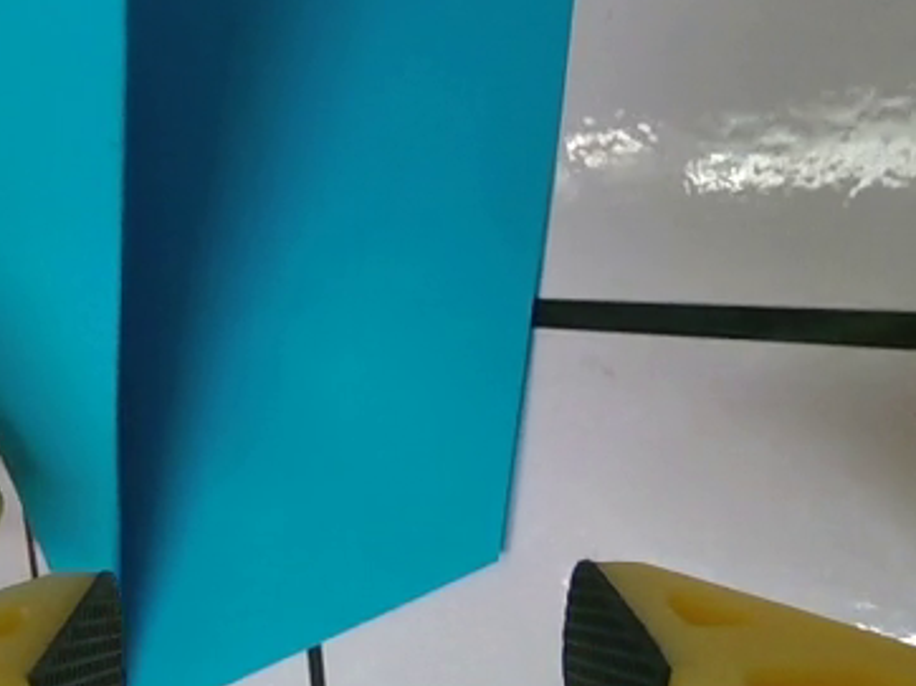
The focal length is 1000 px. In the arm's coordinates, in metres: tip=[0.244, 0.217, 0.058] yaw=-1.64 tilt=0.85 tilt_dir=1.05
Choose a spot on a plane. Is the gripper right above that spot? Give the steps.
Plane: at (299, 216)
Going straight down, the gripper lands at: (613, 482)
Error right in the picture ≈ -0.052 m
Error up in the picture ≈ 0.031 m
Picture right, in the arm's axes = (cos(yaw), sin(yaw)) = (cos(-1.64), sin(-1.64)) = (-0.069, -0.998)
Picture up, in the arm's axes = (-sin(yaw), cos(yaw)) = (0.998, -0.069)
Move = error right * picture right + error up * picture up = -0.052 * (-0.069, -0.998) + 0.031 * (0.998, -0.069) = (0.035, 0.050) m
New position = tip + move = (0.244, 0.217) + (0.035, 0.050) = (0.279, 0.267) m
Length of the move = sqrt(0.035^2 + 0.050^2) = 0.061 m
Lined up (within 0.02 m)? 0.061 >= 0.02, so no
